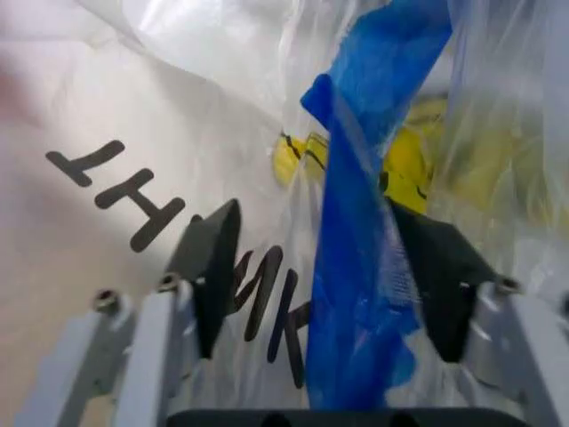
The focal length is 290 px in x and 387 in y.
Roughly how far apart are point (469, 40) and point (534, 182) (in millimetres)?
60

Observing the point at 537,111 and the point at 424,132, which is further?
the point at 424,132

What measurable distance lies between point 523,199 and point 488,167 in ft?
0.063

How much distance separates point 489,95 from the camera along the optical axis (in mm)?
134

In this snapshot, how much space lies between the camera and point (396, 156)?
0.169 m

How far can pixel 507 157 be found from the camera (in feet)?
0.455

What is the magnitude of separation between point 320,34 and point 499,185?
0.382 feet

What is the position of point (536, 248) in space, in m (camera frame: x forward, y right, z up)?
(0.145, 0.129, -0.013)

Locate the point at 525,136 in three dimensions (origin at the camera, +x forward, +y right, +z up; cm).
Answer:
(13.2, 11.2, 2.7)

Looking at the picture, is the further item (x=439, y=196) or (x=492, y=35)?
(x=439, y=196)

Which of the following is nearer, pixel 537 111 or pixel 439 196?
pixel 537 111

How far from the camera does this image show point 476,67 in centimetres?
13.3

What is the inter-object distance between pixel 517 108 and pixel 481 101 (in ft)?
0.047

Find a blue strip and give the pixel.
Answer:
(360, 294)

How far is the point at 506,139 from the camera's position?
13.6 centimetres

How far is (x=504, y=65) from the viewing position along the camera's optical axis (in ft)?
0.418

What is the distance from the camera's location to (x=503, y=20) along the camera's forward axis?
0.400 feet

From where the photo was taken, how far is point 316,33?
0.177m
